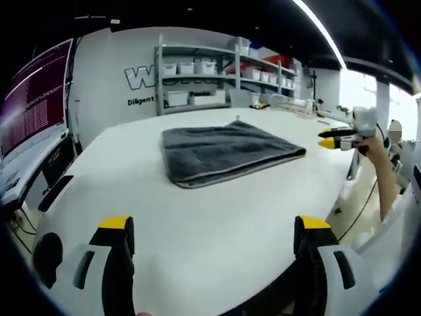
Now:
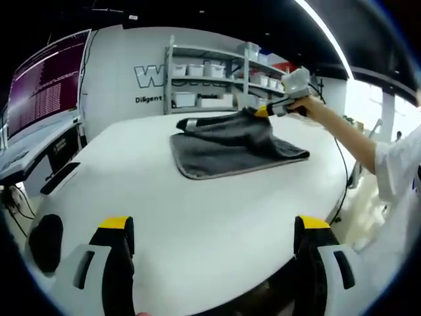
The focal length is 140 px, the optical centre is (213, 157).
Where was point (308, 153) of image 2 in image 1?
[304, 149]
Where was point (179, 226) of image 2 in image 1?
[172, 238]
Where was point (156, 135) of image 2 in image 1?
[148, 140]
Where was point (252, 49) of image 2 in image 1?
[243, 43]
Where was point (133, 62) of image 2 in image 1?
[122, 65]
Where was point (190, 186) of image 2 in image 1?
[182, 194]
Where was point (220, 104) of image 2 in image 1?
[212, 101]
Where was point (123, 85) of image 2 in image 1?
[114, 89]
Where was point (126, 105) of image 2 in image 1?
[119, 108]
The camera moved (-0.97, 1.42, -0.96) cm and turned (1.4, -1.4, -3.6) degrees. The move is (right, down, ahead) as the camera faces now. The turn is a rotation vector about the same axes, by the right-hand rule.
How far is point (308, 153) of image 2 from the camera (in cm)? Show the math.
In image 1: (304, 149)
Lens distortion: too large to triangulate
Estimated depth ~ 34.6 cm
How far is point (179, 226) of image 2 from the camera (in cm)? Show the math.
In image 1: (172, 238)
Lens distortion: too large to triangulate
Estimated depth ~ 15.1 cm
